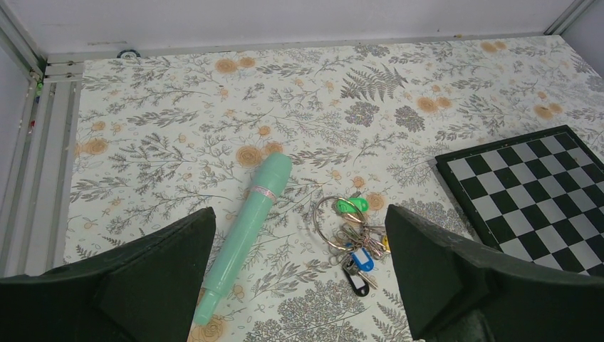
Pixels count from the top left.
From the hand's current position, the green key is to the right.
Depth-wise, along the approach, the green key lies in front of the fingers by 0.166 meters.
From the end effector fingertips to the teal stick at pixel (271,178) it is 0.268 meters.
